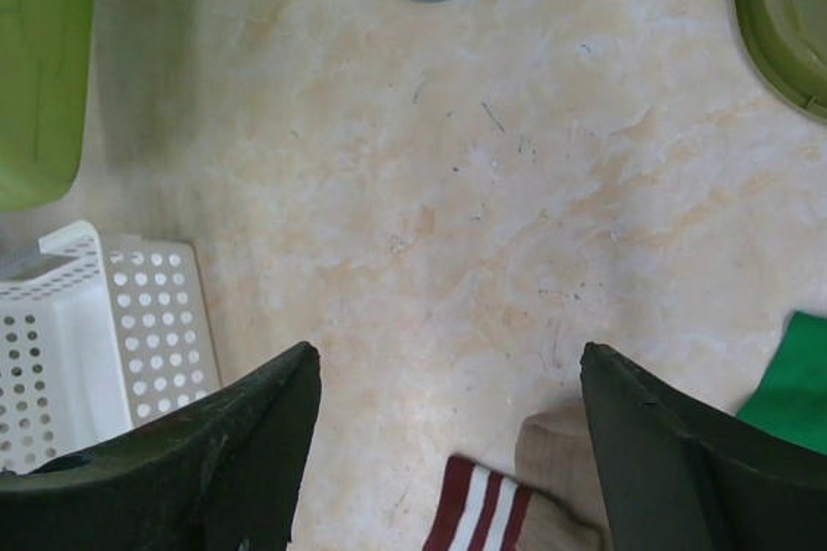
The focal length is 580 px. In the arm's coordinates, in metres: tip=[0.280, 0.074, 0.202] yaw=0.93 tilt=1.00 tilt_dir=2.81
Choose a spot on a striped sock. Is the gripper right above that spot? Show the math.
Striped sock: at (483, 512)
Going straight down, the gripper lands at: (601, 328)
Error right in the image ≈ -0.071 m
Error up in the image ≈ -0.112 m
Image right, in the arm's axes = (cos(yaw), sin(yaw)) = (cos(0.93), sin(0.93)) = (0.598, 0.802)
Image up, in the arm's axes = (-sin(yaw), cos(yaw)) = (-0.802, 0.598)
Move = error right * image right + error up * image up = -0.071 * (0.598, 0.802) + (-0.112) * (-0.802, 0.598) = (0.047, -0.124) m
Target = tip + move = (0.280, 0.074) + (0.047, -0.124) = (0.327, -0.050) m
Length of the move = sqrt(0.047^2 + (-0.124)^2) = 0.133 m
Lined up (within 0.02 m)? 0.133 >= 0.02, so no
